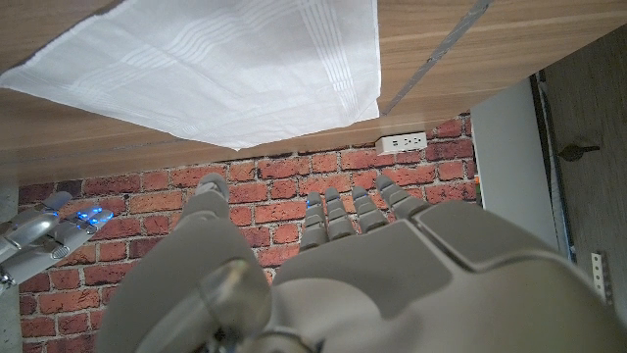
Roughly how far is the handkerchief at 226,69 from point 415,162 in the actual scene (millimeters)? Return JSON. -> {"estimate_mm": 703}
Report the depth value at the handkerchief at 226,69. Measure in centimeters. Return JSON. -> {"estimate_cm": 26.1}
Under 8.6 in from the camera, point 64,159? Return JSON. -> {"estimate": false}
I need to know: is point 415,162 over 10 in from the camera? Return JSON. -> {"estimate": true}
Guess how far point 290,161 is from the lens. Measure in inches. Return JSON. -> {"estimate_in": 30.3}
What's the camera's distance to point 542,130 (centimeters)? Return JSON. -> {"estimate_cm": 142.3}
